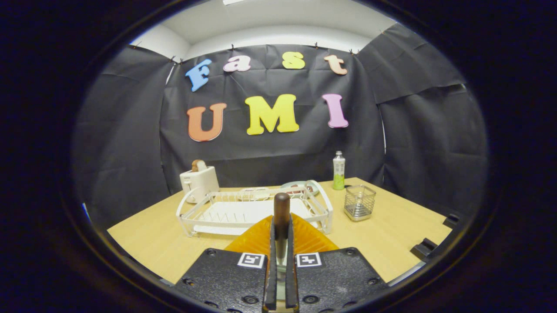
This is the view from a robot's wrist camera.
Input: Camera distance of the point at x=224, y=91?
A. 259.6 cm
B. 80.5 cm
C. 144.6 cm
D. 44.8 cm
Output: B
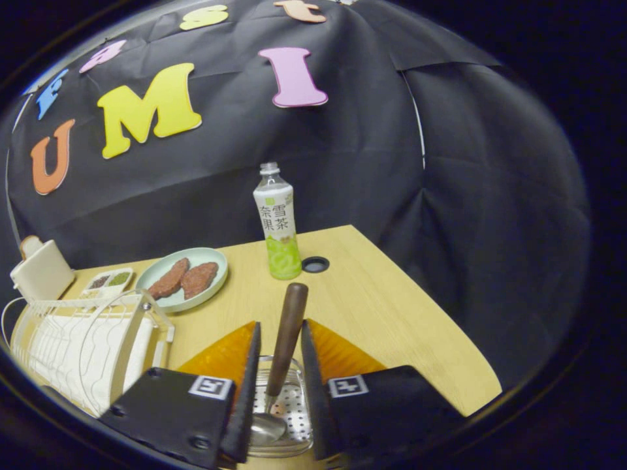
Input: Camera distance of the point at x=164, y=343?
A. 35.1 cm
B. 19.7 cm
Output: B
